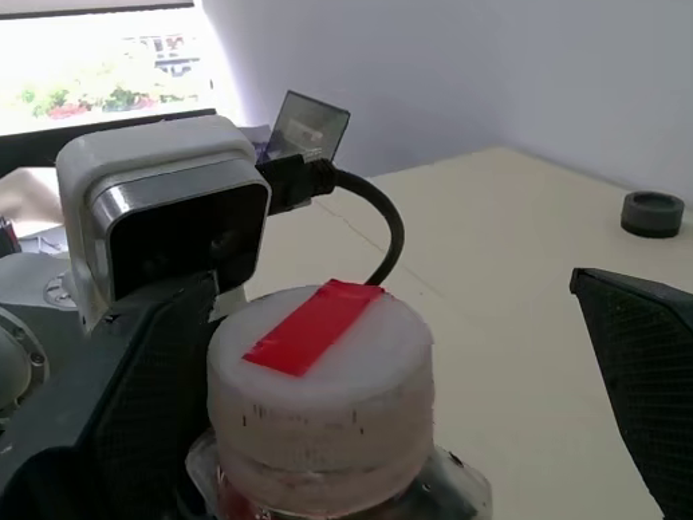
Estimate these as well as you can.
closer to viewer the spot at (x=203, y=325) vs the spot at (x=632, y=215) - the spot at (x=203, y=325)
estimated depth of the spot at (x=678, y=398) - 0.073 m
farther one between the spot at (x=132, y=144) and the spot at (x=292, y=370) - the spot at (x=132, y=144)
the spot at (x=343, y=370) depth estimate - 0.085 m
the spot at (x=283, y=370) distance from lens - 0.086 m
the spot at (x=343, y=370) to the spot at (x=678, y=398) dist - 0.047 m
